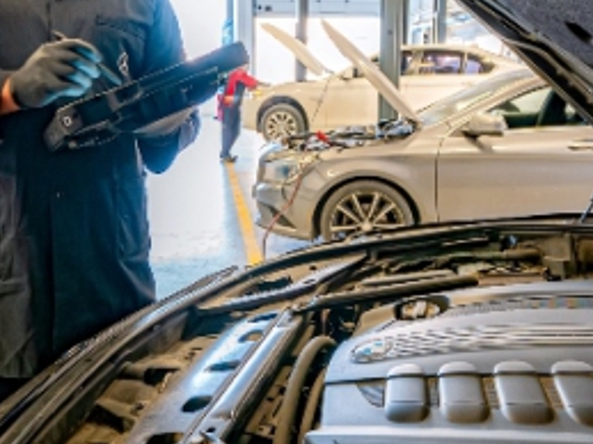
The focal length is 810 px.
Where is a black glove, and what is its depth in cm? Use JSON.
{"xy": [56, 74], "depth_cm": 127.8}
